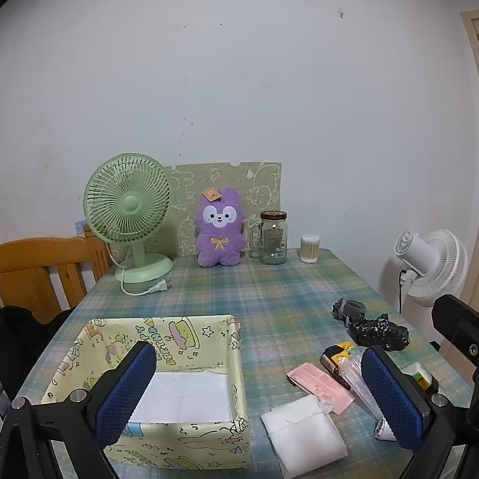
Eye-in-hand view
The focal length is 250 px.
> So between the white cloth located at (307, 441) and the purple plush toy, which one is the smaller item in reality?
white cloth
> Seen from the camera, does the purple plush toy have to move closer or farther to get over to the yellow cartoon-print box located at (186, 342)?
closer
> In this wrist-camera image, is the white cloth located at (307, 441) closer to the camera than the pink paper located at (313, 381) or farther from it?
closer
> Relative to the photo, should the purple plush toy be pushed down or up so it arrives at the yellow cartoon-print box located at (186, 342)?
down
